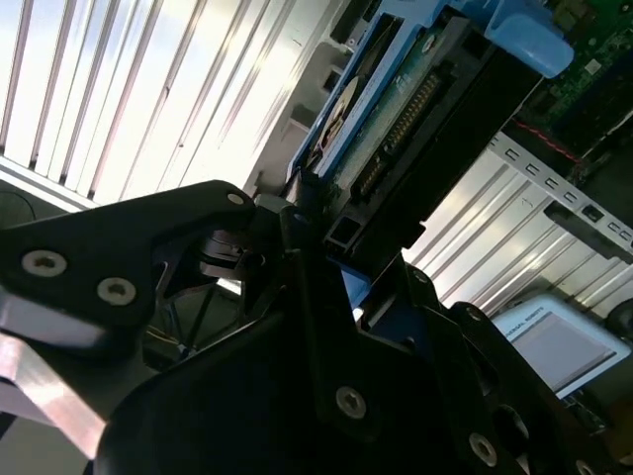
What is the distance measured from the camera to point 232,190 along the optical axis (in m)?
0.116

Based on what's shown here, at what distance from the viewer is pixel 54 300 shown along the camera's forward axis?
0.064 meters

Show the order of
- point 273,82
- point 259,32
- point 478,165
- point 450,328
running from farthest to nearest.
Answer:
point 478,165 → point 273,82 → point 259,32 → point 450,328

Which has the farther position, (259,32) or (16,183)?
(16,183)

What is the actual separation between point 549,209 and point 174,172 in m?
0.437

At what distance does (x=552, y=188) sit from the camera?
0.315 metres

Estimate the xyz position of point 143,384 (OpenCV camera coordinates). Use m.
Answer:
(-0.028, 0.024, 0.063)

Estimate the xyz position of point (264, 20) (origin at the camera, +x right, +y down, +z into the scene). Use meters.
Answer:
(-0.054, -0.228, 0.415)

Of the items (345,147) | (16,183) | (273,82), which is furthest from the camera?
(16,183)

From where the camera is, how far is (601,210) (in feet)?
1.061

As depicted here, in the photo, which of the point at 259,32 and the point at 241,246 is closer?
the point at 241,246

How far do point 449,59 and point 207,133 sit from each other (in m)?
0.431

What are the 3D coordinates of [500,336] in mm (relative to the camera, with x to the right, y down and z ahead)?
(57, 31, 118)

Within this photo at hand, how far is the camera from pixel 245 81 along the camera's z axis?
1.474ft

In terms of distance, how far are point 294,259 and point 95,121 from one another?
1.607 feet

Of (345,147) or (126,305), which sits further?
(345,147)

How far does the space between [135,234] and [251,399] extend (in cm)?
4.3

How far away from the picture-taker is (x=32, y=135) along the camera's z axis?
49.5 cm

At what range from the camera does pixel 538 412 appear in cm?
9.7

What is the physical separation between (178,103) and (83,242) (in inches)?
17.20

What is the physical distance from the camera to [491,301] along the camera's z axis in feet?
1.968

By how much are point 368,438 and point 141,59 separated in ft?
1.603

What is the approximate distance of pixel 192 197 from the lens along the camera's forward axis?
0.340 ft
